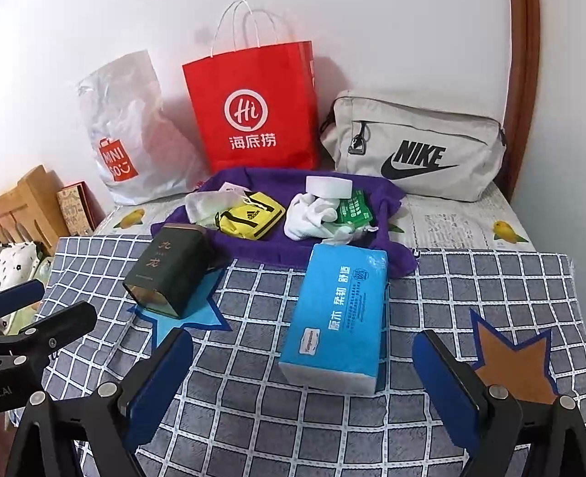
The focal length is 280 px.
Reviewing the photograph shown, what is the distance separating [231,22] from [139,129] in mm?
303

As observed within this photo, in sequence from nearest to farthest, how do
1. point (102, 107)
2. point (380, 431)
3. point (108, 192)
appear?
point (380, 431)
point (102, 107)
point (108, 192)

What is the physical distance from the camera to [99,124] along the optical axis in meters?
0.426

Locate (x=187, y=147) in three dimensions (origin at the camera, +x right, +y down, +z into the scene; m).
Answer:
(-0.226, -0.197, 0.553)

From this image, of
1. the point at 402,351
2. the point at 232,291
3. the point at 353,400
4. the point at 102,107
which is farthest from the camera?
the point at 102,107

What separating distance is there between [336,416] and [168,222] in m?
0.354

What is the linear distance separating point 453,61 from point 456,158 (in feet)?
0.860

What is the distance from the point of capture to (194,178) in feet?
1.911

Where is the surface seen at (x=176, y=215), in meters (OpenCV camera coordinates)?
(-0.200, -0.041, 0.453)

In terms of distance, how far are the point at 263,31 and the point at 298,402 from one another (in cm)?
65.1

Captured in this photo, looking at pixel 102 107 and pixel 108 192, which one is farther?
pixel 108 192

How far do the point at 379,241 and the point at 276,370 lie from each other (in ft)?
0.685

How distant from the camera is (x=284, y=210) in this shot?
47.1cm

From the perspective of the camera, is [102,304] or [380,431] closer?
[380,431]

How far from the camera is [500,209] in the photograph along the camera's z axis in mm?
441

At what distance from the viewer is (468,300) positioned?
0.991 feet

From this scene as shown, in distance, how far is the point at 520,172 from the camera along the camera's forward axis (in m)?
0.529

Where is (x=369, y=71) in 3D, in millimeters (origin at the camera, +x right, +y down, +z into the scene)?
(161, -363, 515)

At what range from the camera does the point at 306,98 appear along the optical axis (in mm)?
459

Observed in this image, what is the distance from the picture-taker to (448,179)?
0.446 meters

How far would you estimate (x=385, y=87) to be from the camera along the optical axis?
1.747ft

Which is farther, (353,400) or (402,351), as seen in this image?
(402,351)

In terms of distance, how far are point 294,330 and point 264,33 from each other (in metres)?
0.575
